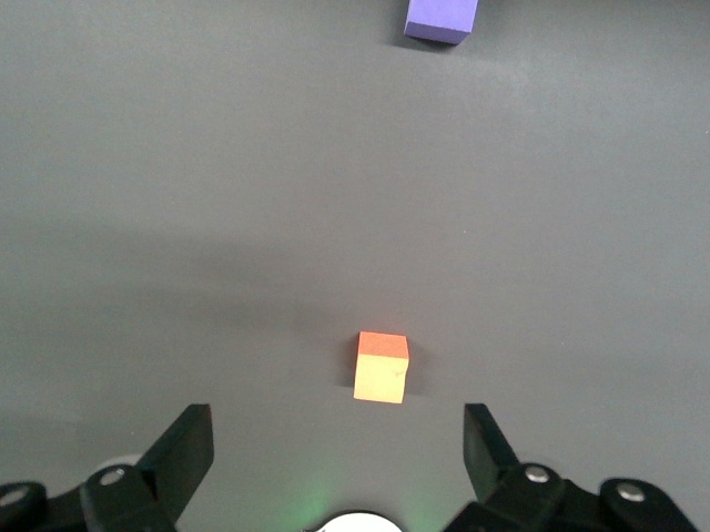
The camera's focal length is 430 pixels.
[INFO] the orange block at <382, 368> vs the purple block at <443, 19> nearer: The purple block.
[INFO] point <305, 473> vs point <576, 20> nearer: Point <576, 20>.
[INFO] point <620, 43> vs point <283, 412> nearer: Point <620, 43>.
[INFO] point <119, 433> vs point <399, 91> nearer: Point <399, 91>.
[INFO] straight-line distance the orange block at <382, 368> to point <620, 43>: 44.3 centimetres.
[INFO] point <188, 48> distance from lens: 47.0 centimetres.
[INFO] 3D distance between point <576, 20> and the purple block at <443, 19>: 16.0 centimetres.
